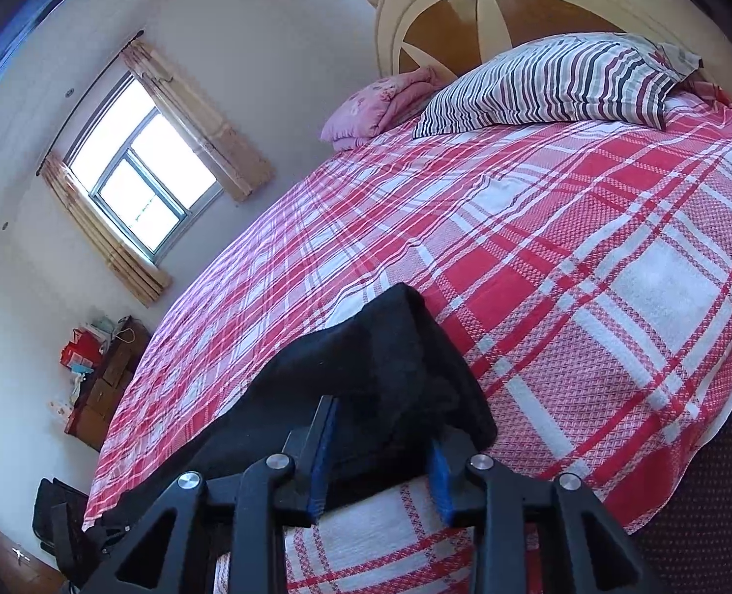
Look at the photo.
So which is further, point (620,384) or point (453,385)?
Point (453,385) is further away.
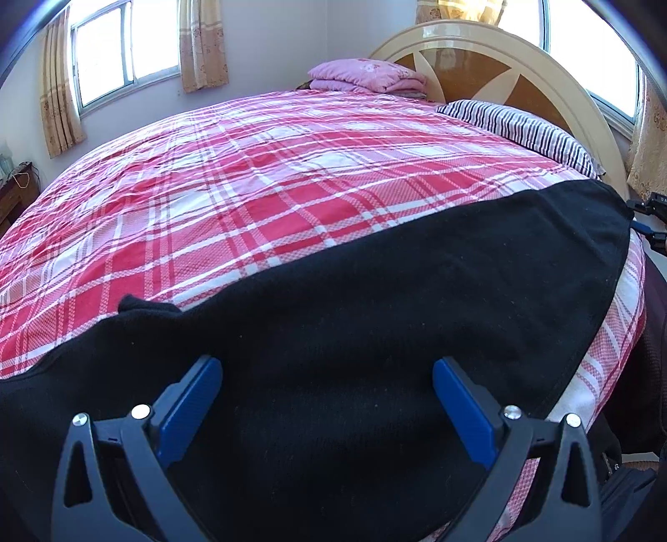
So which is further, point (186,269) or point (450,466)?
Point (186,269) is further away.
